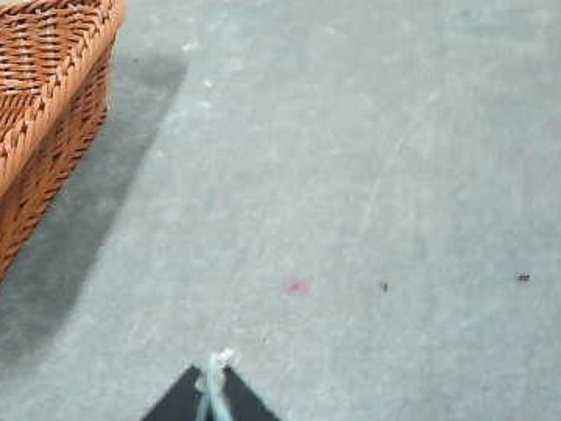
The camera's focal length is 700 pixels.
Operator: How far is the point at [449, 357] from me, looking through this camera in m?
Robot: 0.256 metres
Operator: Which is the more distant of the point at [256, 418] and the point at [493, 5]?
Robot: the point at [493, 5]
Operator: Measured from the camera, is the point at [289, 0] farther than the point at [94, 22]? (Y/N)
Robot: Y
Operator: Measure the straight-line distance from the point at [220, 164] to the point at [289, 0]. [m]
Robot: 0.205 metres
Operator: More than 0.13 metres between the camera and the point at [47, 393]? (Y/N)
Robot: Y
Operator: Estimate, in the real 3D scene, the distance from the point at [94, 22] to the point at [47, 393]. [m]
Robot: 0.220 metres
